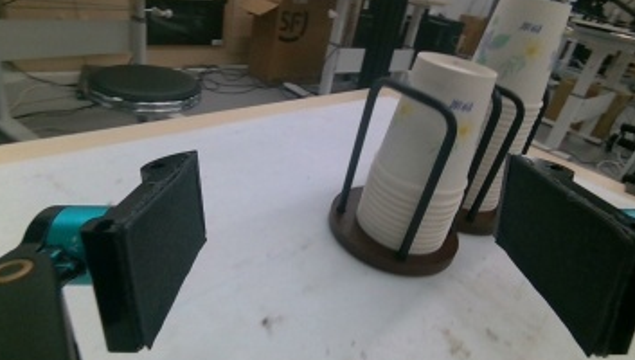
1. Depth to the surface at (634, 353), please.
0.263 m
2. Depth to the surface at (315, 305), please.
0.246 m
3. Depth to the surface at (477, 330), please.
0.253 m
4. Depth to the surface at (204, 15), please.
2.522 m
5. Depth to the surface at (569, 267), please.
0.078 m
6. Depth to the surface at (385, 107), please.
0.631 m
